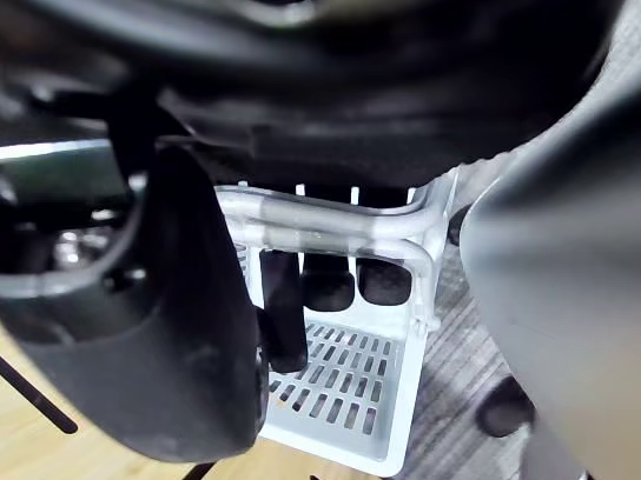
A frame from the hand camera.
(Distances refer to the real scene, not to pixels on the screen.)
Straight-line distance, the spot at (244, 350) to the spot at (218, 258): 2.0 centimetres.
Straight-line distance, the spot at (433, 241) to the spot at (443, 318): 57.9 centimetres.
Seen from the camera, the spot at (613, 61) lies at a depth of 50.8 centimetres.
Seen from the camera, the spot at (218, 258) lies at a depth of 6.2 centimetres.
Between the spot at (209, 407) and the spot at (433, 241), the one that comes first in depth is the spot at (209, 407).
